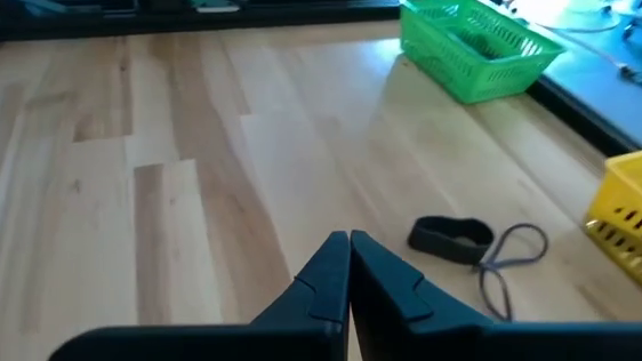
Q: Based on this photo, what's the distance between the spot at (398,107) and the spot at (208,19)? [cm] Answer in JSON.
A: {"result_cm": 25.0}
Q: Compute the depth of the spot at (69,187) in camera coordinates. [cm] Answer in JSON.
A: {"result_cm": 25.7}
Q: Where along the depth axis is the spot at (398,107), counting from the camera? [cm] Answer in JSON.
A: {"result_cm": 37.0}
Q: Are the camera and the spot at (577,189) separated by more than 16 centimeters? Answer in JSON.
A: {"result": true}
